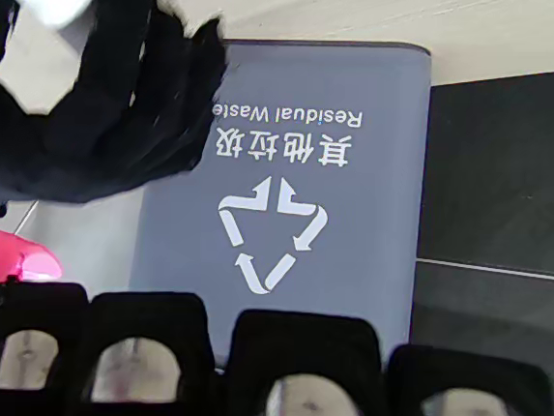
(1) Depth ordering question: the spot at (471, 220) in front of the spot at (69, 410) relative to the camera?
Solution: Nope.
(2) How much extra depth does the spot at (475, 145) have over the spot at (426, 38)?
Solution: 14 cm.
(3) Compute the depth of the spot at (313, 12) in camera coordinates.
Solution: 36 cm.
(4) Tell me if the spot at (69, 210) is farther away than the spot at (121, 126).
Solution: Yep.
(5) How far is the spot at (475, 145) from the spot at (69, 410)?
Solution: 51 cm.
